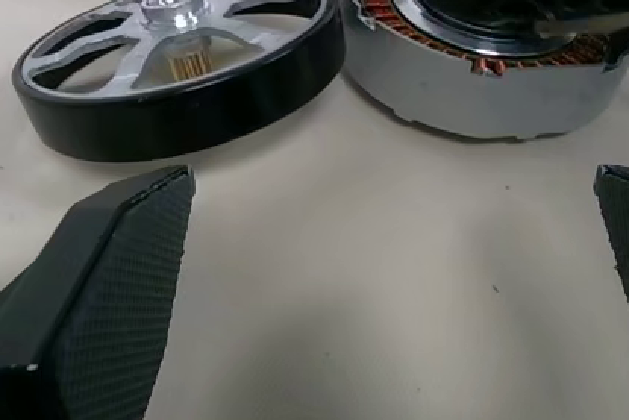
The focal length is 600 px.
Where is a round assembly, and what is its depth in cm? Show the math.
Position in the image: (182, 65)
Endpoints: (28, 111), (338, 22)
Size in the image = sqrt((338 - 28)**2 + (111 - 22)**2) = 323 px
Real size ~ 7.4 cm
Depth = focal length * real size / size in the image = 600 * 7.4 / 323 = 13.7 cm
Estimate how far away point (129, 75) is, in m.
0.14
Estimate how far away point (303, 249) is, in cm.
13.6
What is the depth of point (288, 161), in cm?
15.7
